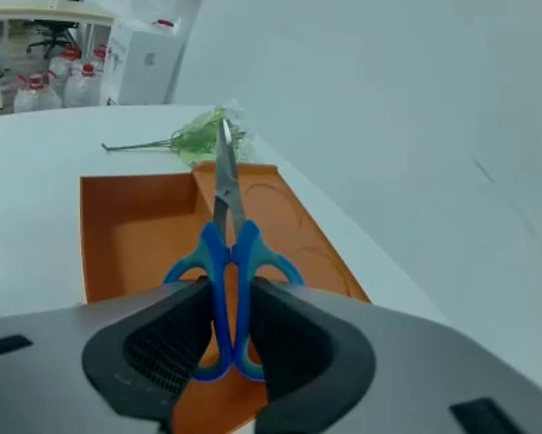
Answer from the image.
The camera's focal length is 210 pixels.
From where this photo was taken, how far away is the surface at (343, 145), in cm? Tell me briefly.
63.8 cm from the camera.
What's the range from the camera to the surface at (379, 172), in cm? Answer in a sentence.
Its depth is about 61.8 cm.
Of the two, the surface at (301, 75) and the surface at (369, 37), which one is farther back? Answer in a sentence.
I think the surface at (301, 75).
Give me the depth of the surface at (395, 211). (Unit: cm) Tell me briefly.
63.6 cm or so.
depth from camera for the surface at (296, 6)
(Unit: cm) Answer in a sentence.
It's about 49.5 cm away.
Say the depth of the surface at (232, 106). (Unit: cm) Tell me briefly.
35.9 cm, roughly.
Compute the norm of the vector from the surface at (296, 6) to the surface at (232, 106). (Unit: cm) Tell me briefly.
~52.2 cm
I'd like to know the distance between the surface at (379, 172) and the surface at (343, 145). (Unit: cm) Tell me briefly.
Around 13.7 cm, point to point.
